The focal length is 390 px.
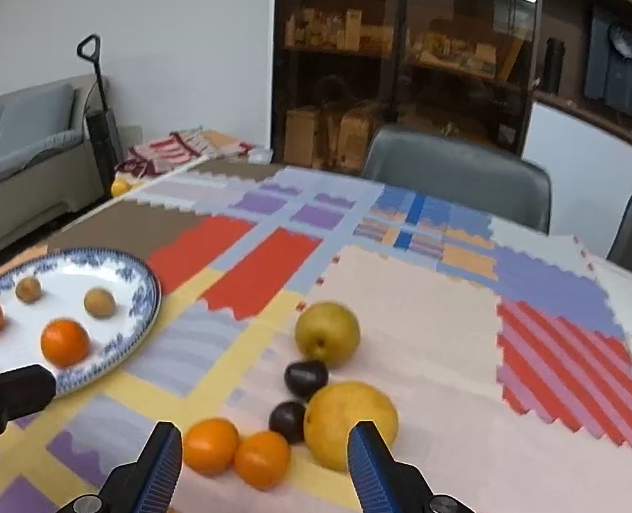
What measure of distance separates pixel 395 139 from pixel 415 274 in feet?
1.198

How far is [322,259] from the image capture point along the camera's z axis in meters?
0.423

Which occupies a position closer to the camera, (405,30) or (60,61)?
(405,30)

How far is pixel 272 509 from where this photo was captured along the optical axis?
0.587ft

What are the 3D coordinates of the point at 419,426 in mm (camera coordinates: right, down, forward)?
(73, 112, 242)

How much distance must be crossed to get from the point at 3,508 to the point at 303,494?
187mm

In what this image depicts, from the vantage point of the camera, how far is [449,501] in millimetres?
72

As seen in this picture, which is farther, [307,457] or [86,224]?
[86,224]

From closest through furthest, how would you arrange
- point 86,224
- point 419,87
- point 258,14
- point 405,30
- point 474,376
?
point 474,376, point 86,224, point 405,30, point 419,87, point 258,14

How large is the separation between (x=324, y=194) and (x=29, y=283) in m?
0.428

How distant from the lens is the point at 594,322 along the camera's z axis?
1.258 ft

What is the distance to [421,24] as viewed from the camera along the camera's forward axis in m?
1.138

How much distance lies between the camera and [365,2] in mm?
1117

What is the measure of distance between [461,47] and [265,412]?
136.7cm

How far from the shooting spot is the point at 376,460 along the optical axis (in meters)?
0.091

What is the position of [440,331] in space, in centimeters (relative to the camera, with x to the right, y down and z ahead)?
(11.3, 6.4, 33.5)

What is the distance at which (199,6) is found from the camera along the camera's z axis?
4.814 ft
